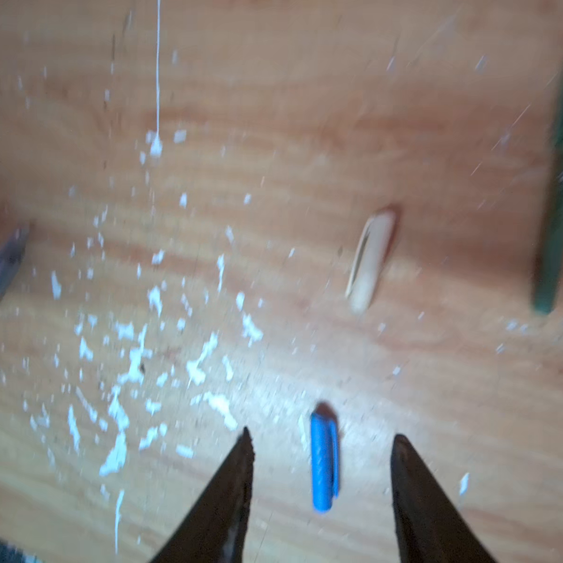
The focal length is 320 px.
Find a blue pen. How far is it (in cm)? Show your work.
Location: (324, 437)
Opposite edges: (324, 415), (326, 510)
Apparent size = √((326 - 324)² + (510 - 415)²) = 95 px
True size ≈ 5.7 cm
Depth = focal length · true size / apparent size = 320 · 5.7 / 95 = 19.2 cm
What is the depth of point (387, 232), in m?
0.191
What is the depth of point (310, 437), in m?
0.215
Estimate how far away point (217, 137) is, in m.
0.221
